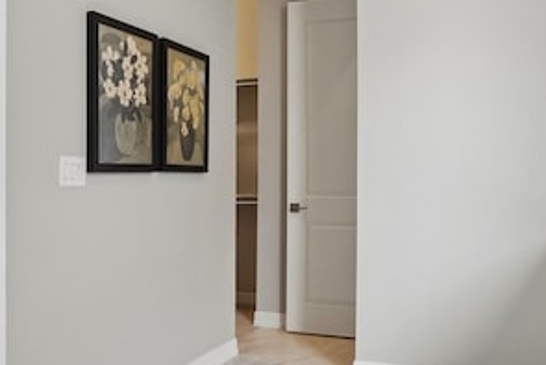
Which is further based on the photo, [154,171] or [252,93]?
[252,93]

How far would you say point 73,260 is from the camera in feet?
8.06

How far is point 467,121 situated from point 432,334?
1109mm

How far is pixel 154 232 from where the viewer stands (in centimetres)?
306

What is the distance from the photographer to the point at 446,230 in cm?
336

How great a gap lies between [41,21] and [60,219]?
74 centimetres

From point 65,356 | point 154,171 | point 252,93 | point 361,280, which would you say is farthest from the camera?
point 252,93

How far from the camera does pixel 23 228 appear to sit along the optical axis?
2.18m

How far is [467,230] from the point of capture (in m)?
3.33

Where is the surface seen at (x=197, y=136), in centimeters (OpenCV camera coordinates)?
(-41, -25, 340)

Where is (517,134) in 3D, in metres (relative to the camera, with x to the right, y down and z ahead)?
(1.20, -0.24, 3.26)

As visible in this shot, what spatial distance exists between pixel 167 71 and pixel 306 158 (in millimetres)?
1597

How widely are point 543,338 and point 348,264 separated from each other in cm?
140

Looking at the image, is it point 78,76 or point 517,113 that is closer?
point 78,76

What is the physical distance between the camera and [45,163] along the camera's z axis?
7.49 feet

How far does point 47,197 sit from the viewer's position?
2.30 m

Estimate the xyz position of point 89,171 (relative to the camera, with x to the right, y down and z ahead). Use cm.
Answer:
(-74, -5, 253)

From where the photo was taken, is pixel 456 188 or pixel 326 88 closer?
pixel 456 188

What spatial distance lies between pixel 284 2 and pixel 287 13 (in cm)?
16

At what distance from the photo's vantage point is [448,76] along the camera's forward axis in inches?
132

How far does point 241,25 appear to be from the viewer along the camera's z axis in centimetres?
540

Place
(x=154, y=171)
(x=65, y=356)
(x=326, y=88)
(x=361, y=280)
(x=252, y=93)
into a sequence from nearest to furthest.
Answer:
(x=65, y=356)
(x=154, y=171)
(x=361, y=280)
(x=326, y=88)
(x=252, y=93)

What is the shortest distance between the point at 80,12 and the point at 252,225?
3.30 metres
